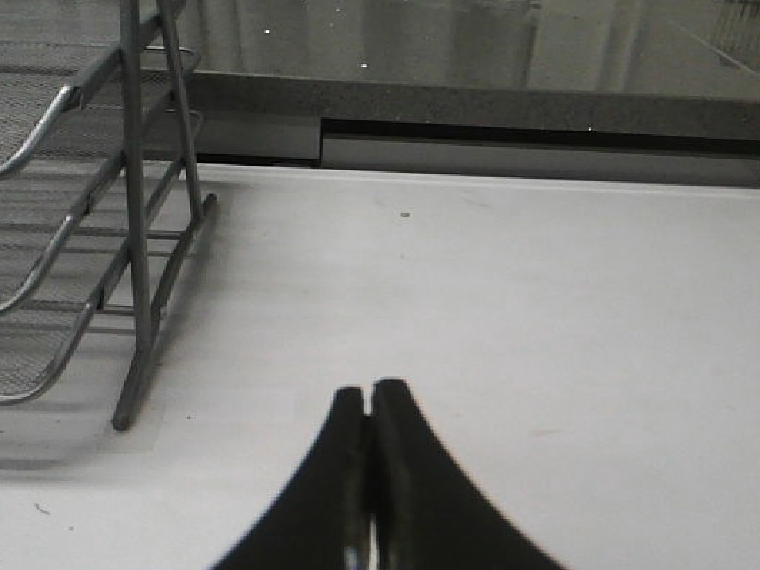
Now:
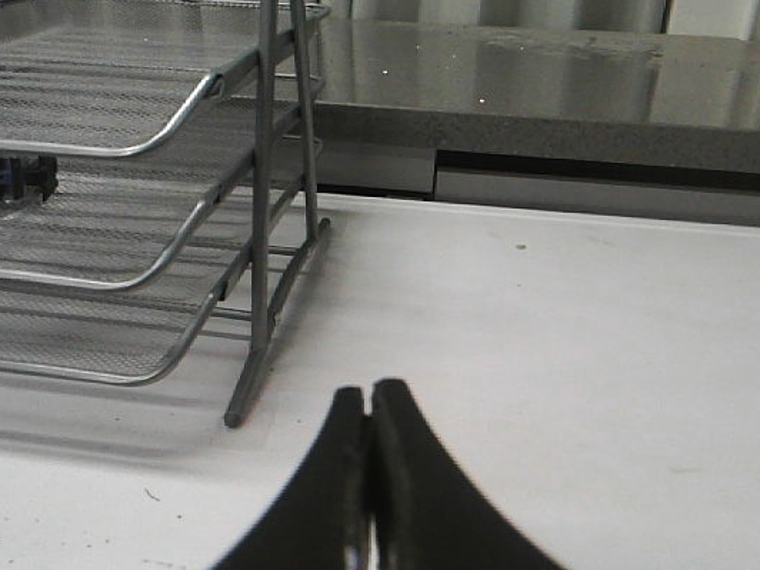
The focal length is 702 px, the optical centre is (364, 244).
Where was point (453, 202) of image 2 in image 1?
[339, 168]
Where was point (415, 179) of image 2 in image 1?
[301, 146]
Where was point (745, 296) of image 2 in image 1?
[605, 254]
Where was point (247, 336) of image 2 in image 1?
[134, 331]
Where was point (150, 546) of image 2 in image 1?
[42, 562]
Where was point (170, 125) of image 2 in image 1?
[25, 146]
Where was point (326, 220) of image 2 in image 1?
[212, 196]
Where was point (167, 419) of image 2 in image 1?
[53, 427]
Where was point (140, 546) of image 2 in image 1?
[32, 563]
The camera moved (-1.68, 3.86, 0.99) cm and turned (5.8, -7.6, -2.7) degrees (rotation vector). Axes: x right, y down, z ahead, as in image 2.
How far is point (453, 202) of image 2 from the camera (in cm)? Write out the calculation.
Match in image 1: (339, 168)
Lens distortion: small
Without the rotation = (339, 168) rotated by (-5.8, 7.6, 2.7) degrees = (434, 240)
Parallax in y = 240 - 202 = 38 px
Pixels from centre = 240 - 244 = -4 px
Depth = (focal length · move down - pixels from centre · move ahead) / parallax = (702 · 3.86 - (-4) · 0.99) / 38 = (2709.72 - (-3.96)) / 38 = 2713.68 / 38 = 71.4 cm
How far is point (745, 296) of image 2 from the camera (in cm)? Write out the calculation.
Match in image 1: (605, 254)
Lens distortion: small
Without the rotation = (605, 254) rotated by (-5.8, 7.6, 2.7) degrees = (715, 343)
Parallax in y = 343 - 296 = 47 px
Pixels from centre = 343 - 244 = 99 px
Depth = (focal length · move down - pixels from centre · move ahead) / parallax = (702 · 3.86 - 99 · 0.99) / 47 = (2709.72 - 98.01) / 47 = 2611.71 / 47 = 55.6 cm
